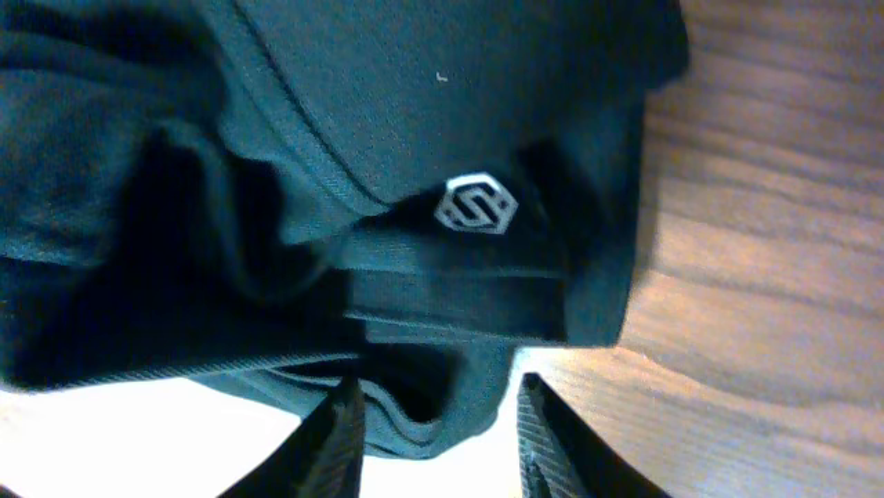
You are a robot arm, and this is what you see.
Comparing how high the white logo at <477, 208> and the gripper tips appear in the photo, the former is higher.
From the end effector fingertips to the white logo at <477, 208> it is 45 mm.
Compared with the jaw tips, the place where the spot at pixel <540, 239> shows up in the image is higher.
